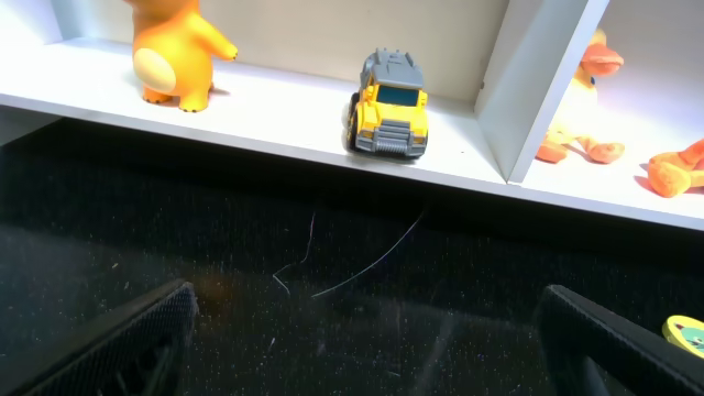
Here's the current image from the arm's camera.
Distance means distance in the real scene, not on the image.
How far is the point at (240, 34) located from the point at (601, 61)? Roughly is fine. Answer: 15 inches.
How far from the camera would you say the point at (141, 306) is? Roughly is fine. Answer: 3 inches.
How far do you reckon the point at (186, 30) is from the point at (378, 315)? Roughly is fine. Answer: 11 inches.
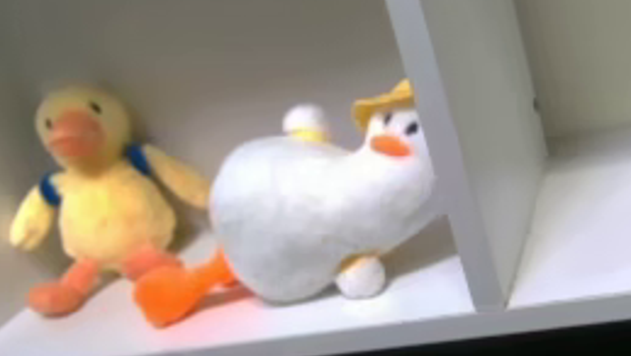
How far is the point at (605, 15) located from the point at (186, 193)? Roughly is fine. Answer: 9 inches.
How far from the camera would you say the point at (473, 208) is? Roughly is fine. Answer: 11 inches.
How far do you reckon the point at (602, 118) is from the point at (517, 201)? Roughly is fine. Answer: 4 inches.
